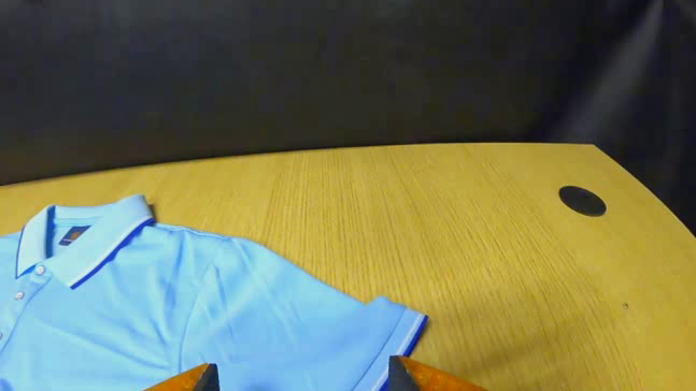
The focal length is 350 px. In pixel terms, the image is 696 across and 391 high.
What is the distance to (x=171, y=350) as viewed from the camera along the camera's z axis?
0.173 m

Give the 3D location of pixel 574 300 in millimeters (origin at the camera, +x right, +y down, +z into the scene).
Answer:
(179, 86, 212)

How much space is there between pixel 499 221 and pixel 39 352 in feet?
1.304

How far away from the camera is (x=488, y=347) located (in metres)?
0.184

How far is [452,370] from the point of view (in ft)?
0.562

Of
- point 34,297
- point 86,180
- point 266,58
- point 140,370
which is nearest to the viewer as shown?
point 140,370

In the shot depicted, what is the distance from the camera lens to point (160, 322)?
192 mm

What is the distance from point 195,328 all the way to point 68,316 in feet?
0.353

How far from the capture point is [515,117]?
420 millimetres

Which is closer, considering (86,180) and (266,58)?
(266,58)

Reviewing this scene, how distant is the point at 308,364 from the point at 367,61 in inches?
12.97

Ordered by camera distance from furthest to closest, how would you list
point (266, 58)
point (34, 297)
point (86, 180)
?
point (86, 180), point (266, 58), point (34, 297)

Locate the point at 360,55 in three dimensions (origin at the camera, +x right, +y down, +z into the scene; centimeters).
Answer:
(1.8, -17.1, 34.4)

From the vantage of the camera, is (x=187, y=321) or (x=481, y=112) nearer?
(x=187, y=321)

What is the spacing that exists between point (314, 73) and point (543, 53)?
300 millimetres

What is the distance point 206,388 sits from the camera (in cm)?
10.8

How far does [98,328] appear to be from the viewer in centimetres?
17.4

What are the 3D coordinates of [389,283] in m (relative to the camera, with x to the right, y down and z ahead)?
(0.031, 0.069, 0.234)

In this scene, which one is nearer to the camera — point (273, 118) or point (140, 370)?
point (140, 370)

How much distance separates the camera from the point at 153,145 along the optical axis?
1.233ft

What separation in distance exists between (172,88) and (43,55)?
0.628ft

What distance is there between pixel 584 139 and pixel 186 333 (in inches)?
23.92

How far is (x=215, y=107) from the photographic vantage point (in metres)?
0.359
